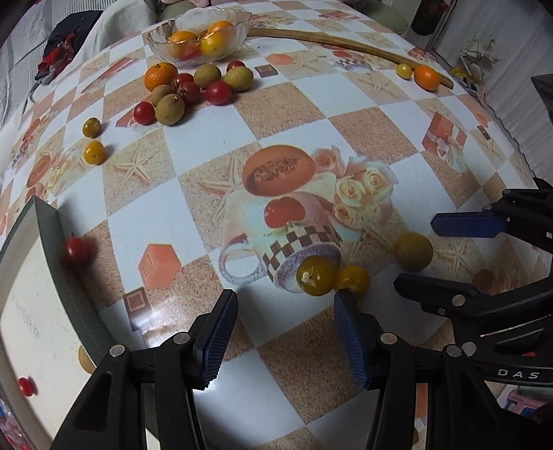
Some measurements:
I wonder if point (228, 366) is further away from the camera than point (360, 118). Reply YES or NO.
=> NO.
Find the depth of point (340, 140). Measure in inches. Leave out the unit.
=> 6.8
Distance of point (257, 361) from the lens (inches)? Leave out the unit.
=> 4.5
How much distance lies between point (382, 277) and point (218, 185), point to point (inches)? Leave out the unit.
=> 5.0
